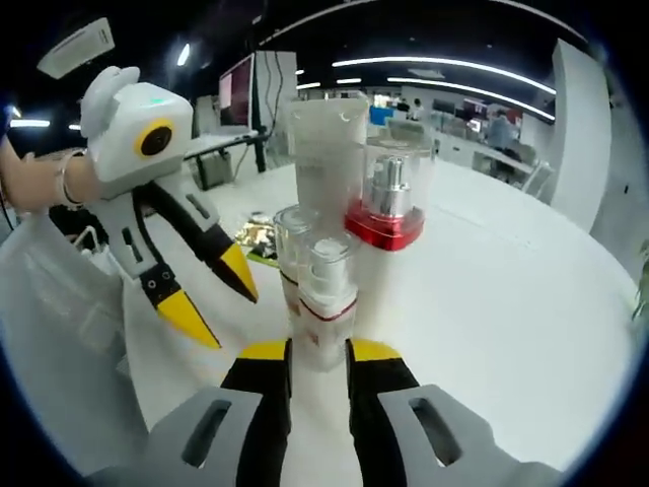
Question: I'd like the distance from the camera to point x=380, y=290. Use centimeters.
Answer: Its depth is about 11.6 centimeters.

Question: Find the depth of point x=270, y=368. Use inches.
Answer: Its depth is about 3.0 inches.

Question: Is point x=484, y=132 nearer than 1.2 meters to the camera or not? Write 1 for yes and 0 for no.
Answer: 0

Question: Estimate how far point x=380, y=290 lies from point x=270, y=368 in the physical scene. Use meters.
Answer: 0.072 meters or so.

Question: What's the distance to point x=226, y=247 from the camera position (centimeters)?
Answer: Its depth is about 15.7 centimeters.

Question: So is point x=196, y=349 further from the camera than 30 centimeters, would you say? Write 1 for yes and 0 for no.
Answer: 0

